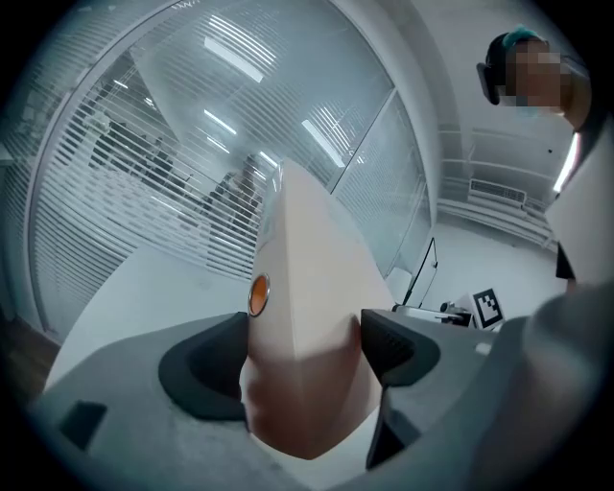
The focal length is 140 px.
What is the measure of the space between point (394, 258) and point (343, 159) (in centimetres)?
109.3

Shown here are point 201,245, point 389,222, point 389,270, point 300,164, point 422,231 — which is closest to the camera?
point 201,245

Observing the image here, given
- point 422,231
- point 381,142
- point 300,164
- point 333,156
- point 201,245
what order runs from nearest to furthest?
point 201,245, point 300,164, point 333,156, point 381,142, point 422,231

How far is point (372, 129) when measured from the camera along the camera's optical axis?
66.9 cm

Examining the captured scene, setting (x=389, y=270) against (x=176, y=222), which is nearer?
(x=176, y=222)

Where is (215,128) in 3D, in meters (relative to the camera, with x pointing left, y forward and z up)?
(0.284, 0.334, 0.352)

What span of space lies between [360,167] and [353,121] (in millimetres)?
247

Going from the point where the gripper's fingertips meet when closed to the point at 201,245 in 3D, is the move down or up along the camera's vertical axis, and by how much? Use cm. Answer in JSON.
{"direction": "up", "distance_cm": 4.5}

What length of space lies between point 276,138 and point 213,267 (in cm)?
51.2

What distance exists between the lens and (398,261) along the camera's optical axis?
1.375m

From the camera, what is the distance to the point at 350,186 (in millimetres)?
705

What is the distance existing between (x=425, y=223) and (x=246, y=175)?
2.196m

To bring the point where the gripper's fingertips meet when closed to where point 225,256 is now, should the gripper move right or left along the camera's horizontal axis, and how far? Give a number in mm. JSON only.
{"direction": "left", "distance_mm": 299}

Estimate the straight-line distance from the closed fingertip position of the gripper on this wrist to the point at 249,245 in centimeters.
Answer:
46.8

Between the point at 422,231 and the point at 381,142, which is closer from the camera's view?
the point at 381,142

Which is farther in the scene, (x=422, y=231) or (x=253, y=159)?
(x=422, y=231)

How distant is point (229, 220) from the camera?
45.4cm

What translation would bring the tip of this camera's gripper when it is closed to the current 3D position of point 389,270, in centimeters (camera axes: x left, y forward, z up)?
(-78.6, 117.8, -22.3)

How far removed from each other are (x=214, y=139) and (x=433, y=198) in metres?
2.434

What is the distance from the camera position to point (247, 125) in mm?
382

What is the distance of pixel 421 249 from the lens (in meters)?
1.868

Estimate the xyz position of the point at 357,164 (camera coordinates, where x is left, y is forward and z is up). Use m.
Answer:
(-0.263, 0.686, 0.412)

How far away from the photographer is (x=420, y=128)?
98.1cm

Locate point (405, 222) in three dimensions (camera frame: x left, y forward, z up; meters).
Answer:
(-0.936, 1.226, 0.188)

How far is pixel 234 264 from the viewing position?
1.646ft

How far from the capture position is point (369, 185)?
0.789 m

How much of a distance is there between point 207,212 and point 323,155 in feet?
1.678
